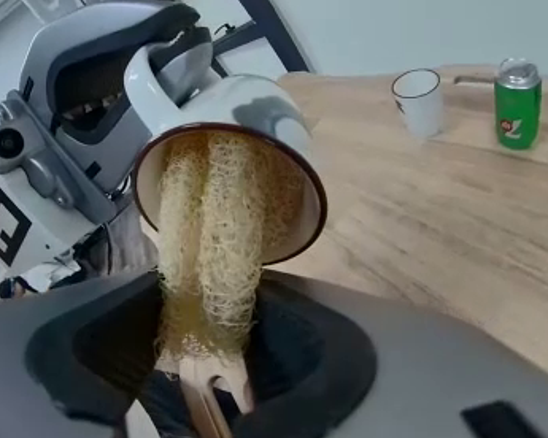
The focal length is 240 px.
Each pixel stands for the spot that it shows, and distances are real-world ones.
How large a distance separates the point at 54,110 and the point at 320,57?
126.8 centimetres

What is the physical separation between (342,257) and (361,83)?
454mm

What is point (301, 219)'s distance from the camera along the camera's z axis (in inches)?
4.50

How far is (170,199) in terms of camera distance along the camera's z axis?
0.306ft

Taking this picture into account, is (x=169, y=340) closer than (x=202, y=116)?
No

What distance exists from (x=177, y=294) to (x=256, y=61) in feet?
5.26

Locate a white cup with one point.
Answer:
(237, 121)

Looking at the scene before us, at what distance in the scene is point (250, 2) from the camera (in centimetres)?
84.2

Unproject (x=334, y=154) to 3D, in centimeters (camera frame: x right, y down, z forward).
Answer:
(12.4, -12.3, 48.0)

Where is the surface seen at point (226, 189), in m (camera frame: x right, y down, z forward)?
(-0.019, -0.011, 0.094)

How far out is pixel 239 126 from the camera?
0.09 meters

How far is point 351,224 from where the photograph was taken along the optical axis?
0.39 m

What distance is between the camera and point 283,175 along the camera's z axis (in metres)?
0.10

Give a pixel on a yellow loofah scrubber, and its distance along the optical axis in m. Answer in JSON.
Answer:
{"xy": [213, 215], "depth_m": 0.095}

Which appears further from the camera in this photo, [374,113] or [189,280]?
[374,113]

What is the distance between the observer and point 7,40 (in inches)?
35.75

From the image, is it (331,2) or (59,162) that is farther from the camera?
(331,2)

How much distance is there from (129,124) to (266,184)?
0.226 ft

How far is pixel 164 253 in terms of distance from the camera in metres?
0.10
